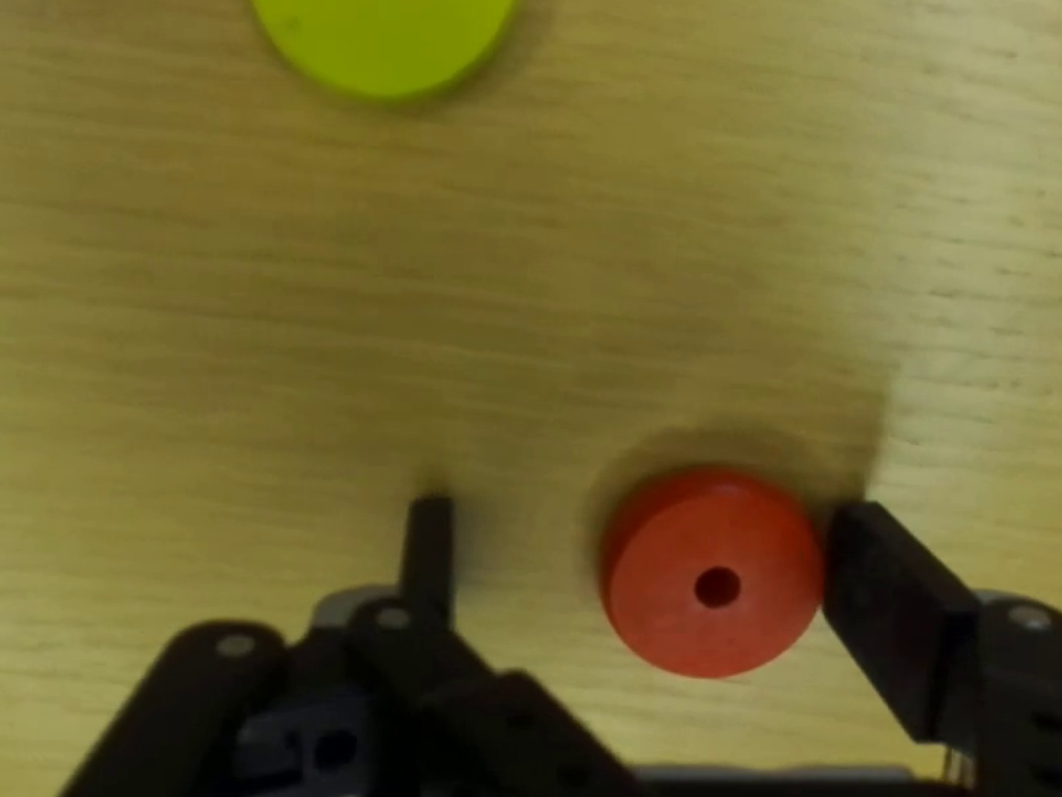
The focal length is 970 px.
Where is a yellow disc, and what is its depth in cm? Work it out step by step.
Position in the image: (384, 5)
Endpoints: (259, 17), (510, 17)
Size in the image = 510 - 259 = 251 px
Physical size ≈ 3.3 cm
Depth = focal length · physical size / size in the image = 970 · 3.3 / 251 = 12.8 cm
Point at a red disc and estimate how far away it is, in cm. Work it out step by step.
Position in the image: (713, 554)
Endpoints: (603, 572), (823, 572)
Size in the image = 823 - 603 = 220 px
Physical size ≈ 3.6 cm
Depth = focal length · physical size / size in the image = 970 · 3.6 / 220 = 15.9 cm
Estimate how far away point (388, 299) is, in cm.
15.3
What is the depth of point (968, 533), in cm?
16.9
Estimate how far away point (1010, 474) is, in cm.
16.5
